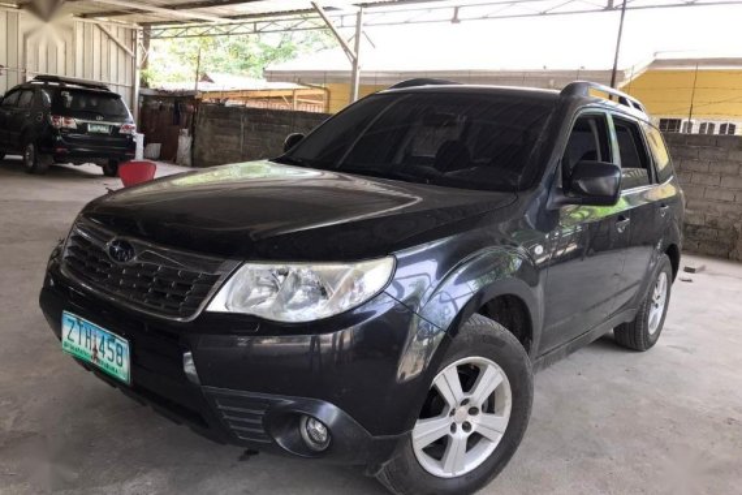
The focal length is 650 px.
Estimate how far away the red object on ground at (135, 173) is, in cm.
662.1
